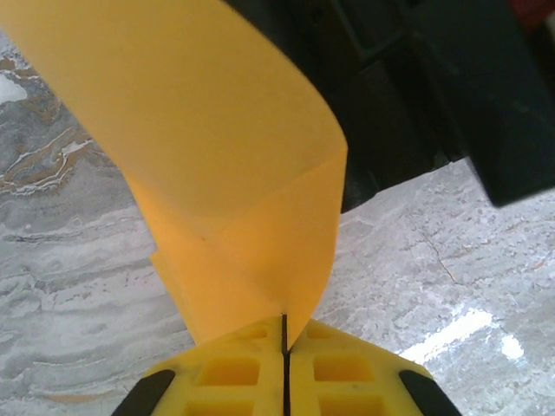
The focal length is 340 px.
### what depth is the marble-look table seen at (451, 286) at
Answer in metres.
0.123

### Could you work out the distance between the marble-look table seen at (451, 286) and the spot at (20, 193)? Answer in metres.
0.159

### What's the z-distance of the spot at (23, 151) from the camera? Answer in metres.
0.123

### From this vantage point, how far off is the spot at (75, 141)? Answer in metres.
0.124

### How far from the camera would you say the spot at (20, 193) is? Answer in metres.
0.121

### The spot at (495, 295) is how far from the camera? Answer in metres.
0.123

